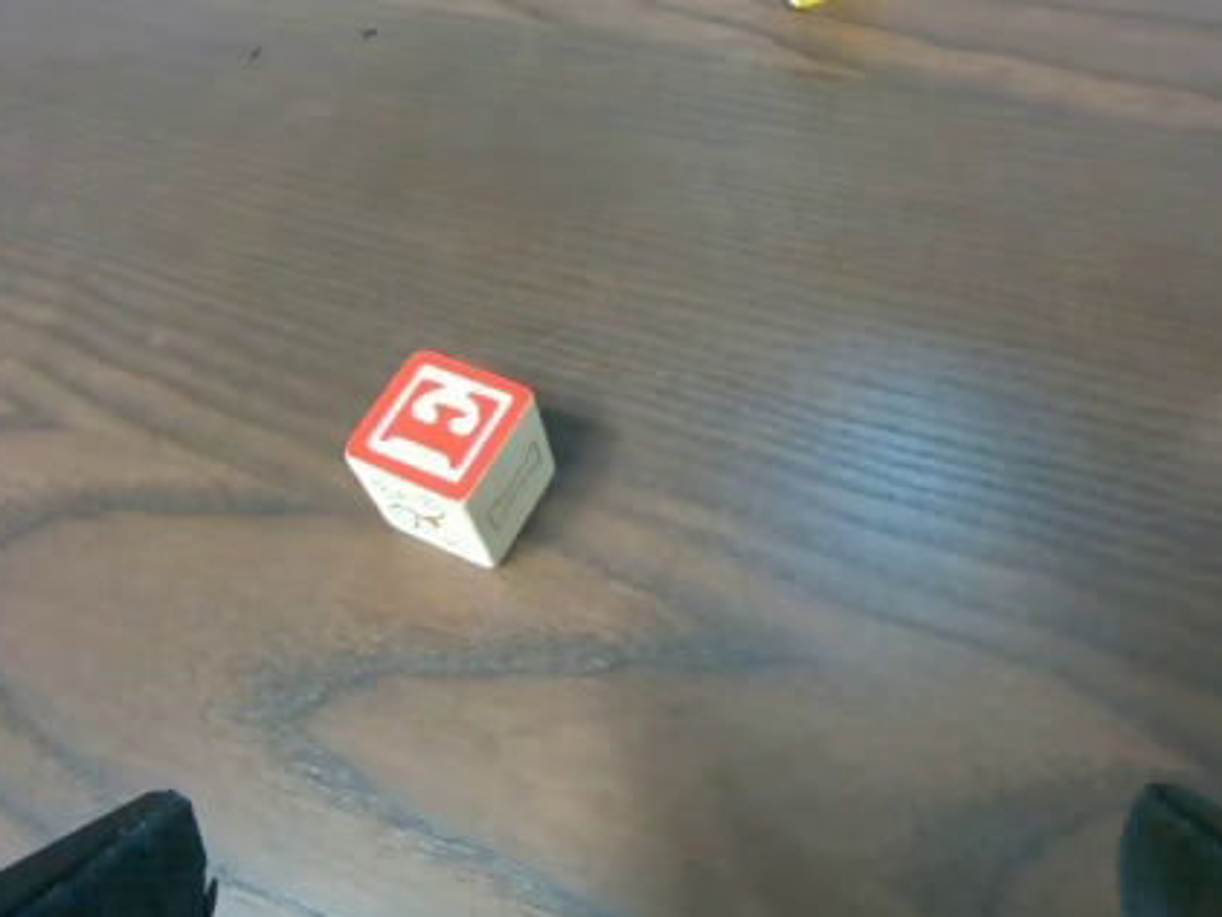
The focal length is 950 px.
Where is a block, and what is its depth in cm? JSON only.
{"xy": [445, 448], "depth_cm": 19.0}
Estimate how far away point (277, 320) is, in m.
0.25
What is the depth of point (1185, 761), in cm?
17.8
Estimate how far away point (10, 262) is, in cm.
26.8
